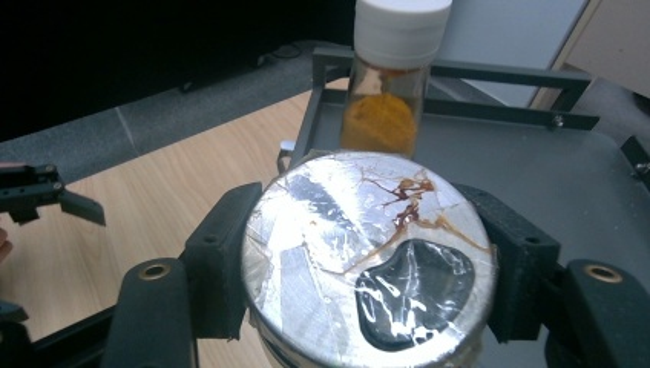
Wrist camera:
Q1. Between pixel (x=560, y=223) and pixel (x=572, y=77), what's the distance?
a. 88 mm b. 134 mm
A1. b

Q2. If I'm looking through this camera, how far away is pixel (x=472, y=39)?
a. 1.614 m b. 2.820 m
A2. a

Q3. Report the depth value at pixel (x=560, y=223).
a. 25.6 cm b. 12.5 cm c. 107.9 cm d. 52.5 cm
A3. a

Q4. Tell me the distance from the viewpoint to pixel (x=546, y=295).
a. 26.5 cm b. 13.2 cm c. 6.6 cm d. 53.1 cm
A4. c

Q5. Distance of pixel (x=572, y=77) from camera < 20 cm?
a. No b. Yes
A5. a

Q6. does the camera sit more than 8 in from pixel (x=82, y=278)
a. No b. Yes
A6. b

